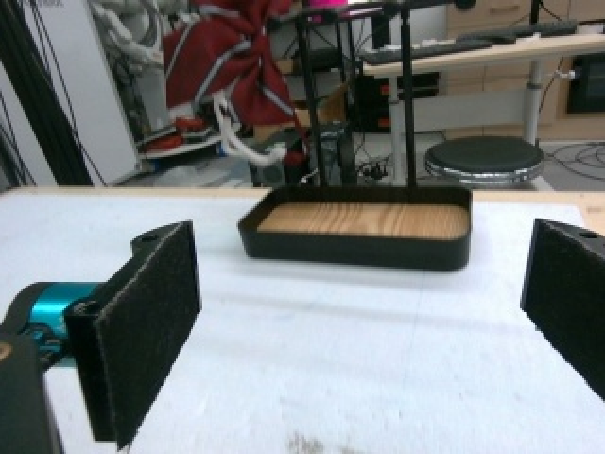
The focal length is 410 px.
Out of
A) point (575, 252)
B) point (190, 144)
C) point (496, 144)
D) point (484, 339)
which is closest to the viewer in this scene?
point (575, 252)

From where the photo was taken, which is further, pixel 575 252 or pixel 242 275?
pixel 242 275

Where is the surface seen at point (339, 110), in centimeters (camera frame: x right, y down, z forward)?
(25.6, -79.9, 281.7)

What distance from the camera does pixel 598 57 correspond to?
6.808 feet

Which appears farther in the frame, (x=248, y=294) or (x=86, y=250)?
(x=86, y=250)

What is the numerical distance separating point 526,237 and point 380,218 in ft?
0.41

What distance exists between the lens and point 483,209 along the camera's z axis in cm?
39.1

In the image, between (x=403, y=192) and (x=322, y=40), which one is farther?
(x=322, y=40)

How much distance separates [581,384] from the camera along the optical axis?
0.683 ft

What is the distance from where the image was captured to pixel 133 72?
2858mm

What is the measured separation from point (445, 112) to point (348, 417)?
6.017ft

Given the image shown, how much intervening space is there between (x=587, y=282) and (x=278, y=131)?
1953 mm

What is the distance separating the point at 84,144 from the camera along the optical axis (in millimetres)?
2224

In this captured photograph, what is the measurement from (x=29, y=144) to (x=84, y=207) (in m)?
1.57

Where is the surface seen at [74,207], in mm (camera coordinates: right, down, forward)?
(-315, -28, 579)

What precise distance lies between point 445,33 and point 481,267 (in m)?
2.36

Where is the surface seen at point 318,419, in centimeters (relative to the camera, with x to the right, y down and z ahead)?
(0.9, 10.2, 21.8)

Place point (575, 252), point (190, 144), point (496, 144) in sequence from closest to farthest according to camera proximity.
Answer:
point (575, 252)
point (496, 144)
point (190, 144)

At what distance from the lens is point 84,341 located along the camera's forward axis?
62mm

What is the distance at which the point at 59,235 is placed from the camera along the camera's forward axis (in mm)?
496

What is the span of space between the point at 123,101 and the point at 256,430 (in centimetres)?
313.3

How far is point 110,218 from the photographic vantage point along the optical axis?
520 millimetres

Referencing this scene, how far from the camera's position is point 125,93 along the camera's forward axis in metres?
2.95
